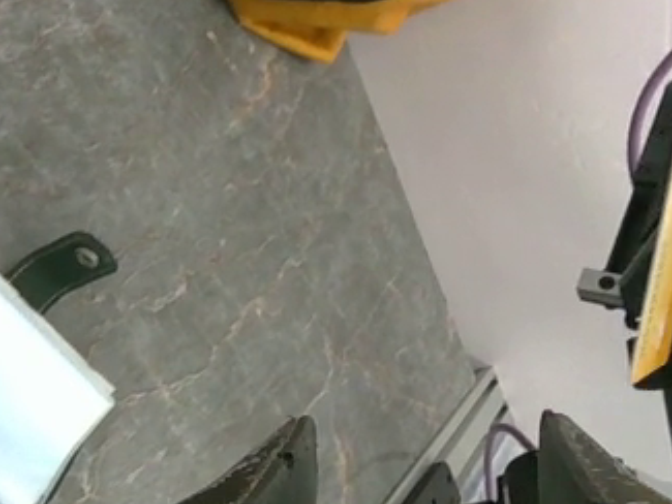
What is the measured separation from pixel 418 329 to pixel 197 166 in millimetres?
273

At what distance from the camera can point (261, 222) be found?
0.523m

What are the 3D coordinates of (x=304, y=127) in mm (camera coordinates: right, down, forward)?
(-21, -91, 620)

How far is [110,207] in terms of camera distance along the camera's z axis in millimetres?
407

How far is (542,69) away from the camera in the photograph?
2.413ft

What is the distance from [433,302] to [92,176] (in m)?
0.393

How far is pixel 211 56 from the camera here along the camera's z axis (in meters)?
0.539

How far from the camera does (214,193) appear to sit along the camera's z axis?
1.600 feet

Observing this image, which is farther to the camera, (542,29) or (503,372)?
(503,372)

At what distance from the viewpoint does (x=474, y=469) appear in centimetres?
68.3

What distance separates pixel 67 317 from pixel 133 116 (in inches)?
5.18

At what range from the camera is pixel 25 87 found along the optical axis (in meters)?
0.387

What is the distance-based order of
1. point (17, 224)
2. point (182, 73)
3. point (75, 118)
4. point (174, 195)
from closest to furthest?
1. point (17, 224)
2. point (75, 118)
3. point (174, 195)
4. point (182, 73)

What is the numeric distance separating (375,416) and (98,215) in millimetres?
252

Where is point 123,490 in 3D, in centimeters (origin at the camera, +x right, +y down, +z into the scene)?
(-9.0, 10.2, 34.9)

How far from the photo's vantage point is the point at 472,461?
684mm

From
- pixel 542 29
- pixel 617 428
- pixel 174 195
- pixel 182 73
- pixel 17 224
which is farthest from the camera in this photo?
pixel 617 428

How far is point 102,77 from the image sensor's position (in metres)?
0.436

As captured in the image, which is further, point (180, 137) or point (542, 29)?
point (542, 29)

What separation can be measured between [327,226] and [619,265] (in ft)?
1.090

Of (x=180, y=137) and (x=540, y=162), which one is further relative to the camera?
(x=540, y=162)

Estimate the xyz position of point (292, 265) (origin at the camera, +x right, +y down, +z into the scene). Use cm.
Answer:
(-2.7, 1.0, 53.6)

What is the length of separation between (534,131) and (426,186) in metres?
0.115
